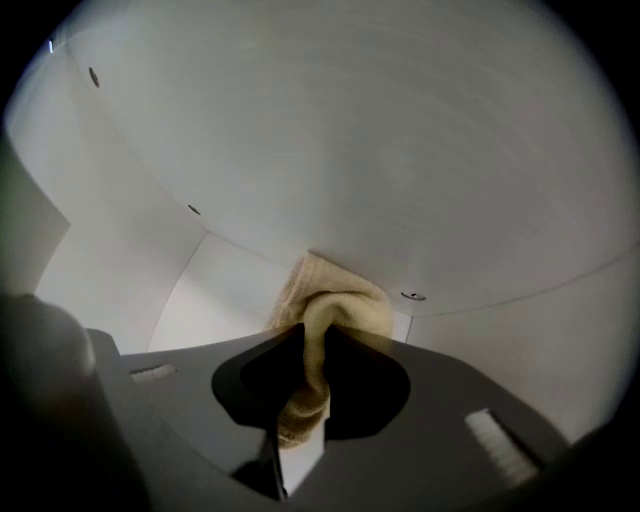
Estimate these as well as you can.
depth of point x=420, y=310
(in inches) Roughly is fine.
around 4 inches
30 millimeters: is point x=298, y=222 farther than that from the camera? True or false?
true
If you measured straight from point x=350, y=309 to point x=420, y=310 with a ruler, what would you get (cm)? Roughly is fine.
around 5 centimeters
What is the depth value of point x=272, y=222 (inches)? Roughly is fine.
around 3 inches
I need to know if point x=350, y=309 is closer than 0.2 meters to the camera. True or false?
true
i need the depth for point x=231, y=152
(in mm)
around 39 millimeters
